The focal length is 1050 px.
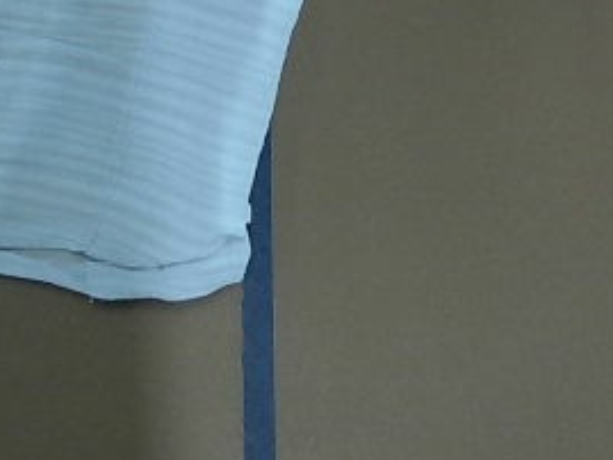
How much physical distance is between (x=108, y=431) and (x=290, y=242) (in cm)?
8.3

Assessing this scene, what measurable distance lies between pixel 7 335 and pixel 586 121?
0.191 metres

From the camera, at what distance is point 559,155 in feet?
1.065

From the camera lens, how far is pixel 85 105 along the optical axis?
316 millimetres

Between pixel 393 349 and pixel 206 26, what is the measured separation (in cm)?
11.5

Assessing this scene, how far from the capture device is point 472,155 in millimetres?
324

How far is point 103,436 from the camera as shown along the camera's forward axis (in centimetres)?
33.8

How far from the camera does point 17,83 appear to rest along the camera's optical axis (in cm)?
31.5

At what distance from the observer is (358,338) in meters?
0.333

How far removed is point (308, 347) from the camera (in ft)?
1.095

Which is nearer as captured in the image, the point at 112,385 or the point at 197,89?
the point at 197,89

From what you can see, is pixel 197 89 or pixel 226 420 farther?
pixel 226 420

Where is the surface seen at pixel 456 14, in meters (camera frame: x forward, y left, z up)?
(0.317, -0.046, 0.065)

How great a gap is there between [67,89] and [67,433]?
0.108 metres

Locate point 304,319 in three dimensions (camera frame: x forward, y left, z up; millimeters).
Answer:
(332, 1, -28)

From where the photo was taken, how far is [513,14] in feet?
1.041

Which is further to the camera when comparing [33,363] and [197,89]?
[33,363]

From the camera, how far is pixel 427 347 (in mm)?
334

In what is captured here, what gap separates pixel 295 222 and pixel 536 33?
93mm

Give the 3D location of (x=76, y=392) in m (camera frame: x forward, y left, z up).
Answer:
(0.335, 0.072, -0.051)

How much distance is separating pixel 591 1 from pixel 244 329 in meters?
0.146
